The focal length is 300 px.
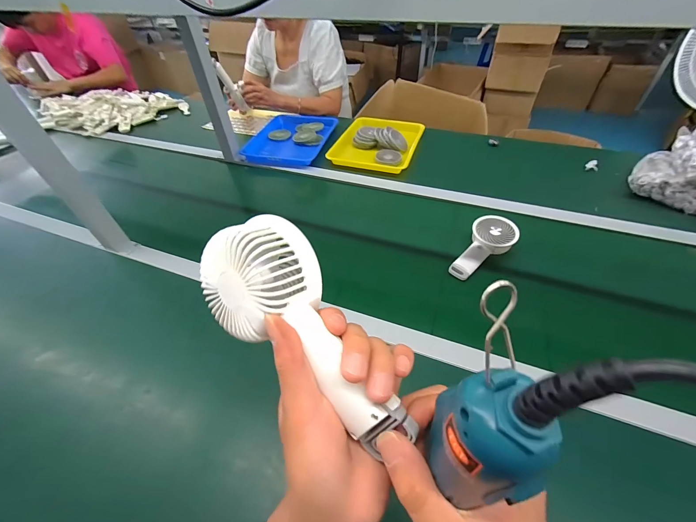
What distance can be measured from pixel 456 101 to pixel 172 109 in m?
1.218

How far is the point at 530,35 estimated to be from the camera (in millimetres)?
1764

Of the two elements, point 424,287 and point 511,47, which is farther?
point 511,47

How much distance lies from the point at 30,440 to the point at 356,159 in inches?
36.09

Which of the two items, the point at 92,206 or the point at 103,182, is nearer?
the point at 92,206

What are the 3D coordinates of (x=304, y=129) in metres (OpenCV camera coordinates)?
(-0.151, -0.463, 1.057)

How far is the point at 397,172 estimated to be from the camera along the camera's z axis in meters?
0.873

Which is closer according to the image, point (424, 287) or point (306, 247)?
point (306, 247)

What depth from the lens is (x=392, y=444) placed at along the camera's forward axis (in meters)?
0.166

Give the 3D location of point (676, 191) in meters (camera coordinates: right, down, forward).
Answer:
(0.756, -0.158, 0.685)

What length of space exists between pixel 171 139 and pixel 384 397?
148.9 cm

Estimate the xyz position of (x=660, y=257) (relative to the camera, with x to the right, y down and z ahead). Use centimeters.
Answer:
(68.2, -0.6, 65.0)

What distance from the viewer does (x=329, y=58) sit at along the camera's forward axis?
1128 millimetres

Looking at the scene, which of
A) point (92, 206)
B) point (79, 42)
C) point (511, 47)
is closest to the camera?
point (92, 206)

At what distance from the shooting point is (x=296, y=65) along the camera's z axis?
117.9 cm

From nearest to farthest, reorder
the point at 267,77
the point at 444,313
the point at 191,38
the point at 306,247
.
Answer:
1. the point at 306,247
2. the point at 444,313
3. the point at 191,38
4. the point at 267,77

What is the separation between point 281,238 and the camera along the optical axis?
7.95 inches

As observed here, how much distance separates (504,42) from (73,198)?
7.683 feet

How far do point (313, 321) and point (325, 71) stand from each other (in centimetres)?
122.2

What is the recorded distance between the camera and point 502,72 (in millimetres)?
1995

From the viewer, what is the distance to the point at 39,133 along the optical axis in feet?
1.736

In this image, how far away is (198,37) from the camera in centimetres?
74.0

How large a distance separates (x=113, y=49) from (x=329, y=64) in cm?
132.4
